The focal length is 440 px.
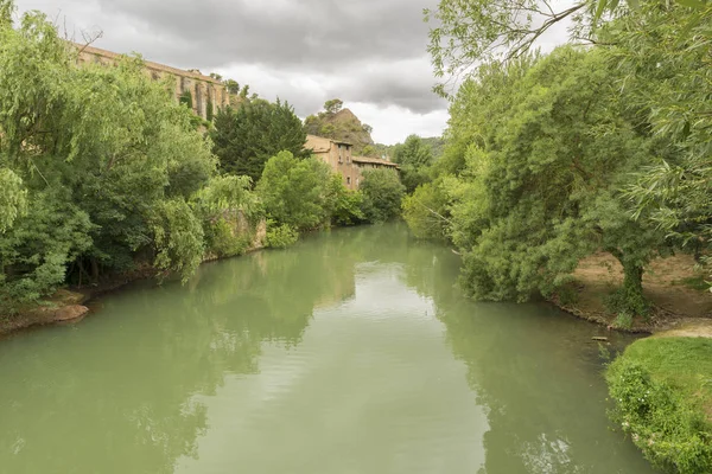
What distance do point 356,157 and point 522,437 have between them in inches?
2116

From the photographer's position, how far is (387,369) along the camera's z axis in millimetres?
11266

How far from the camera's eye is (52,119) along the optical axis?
13609 mm

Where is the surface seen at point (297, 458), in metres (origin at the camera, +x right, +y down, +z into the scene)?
(-1.01, 3.79, 7.60)

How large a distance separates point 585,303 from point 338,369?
28.9 feet

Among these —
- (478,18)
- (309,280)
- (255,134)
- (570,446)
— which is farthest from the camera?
(255,134)

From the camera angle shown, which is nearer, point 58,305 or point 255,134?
point 58,305

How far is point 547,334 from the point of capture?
43.3 feet

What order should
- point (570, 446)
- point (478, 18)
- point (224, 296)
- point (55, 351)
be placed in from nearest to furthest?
point (478, 18), point (570, 446), point (55, 351), point (224, 296)

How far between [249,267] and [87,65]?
13.6 m

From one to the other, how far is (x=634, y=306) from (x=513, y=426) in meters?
6.79

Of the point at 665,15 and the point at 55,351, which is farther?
the point at 55,351

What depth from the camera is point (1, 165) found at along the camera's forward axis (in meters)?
12.5

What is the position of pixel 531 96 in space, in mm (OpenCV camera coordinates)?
(4957, -3983, 12570)

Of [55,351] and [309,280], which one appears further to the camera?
[309,280]

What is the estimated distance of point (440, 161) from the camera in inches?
1320

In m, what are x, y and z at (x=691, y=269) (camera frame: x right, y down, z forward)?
(11.72, 1.14, 15.52)

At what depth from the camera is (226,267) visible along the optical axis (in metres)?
25.6

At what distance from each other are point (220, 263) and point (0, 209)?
16.1 metres

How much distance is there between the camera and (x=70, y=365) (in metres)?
11.7

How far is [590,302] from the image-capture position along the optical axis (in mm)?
14672

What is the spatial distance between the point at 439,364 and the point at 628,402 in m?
5.10

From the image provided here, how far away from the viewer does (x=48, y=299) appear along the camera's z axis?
15.0 meters
